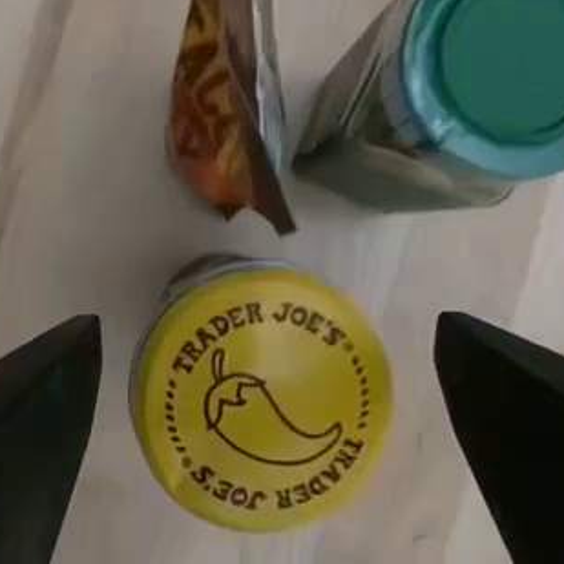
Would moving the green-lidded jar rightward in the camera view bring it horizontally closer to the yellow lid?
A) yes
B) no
B) no
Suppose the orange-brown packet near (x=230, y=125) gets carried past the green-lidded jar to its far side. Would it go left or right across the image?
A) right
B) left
A) right
